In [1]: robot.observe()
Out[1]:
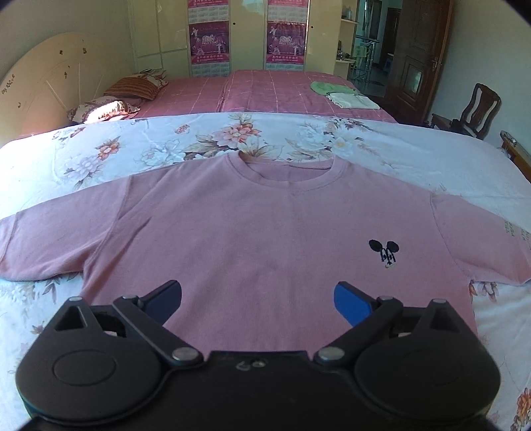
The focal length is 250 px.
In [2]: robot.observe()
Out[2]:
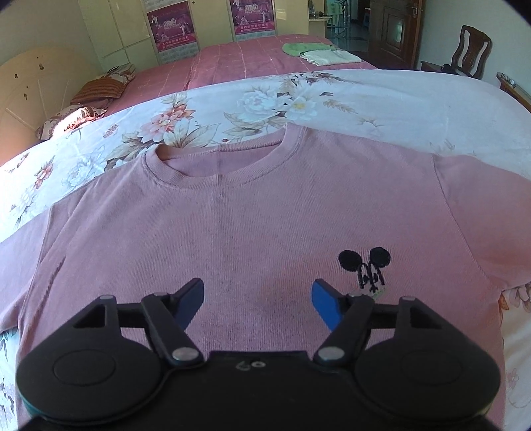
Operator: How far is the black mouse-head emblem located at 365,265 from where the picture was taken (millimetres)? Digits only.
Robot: 185
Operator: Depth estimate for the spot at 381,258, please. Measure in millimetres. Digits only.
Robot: 187
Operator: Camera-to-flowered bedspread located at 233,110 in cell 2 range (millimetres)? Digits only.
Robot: 346
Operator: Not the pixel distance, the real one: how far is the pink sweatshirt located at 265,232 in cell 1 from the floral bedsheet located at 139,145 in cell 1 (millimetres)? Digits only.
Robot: 344
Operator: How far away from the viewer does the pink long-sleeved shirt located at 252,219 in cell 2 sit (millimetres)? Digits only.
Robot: 225
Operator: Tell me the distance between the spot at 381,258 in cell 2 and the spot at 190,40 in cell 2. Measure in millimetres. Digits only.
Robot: 2508
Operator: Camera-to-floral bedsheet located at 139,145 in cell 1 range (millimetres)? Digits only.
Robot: 456
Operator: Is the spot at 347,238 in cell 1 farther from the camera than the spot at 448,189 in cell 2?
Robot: yes
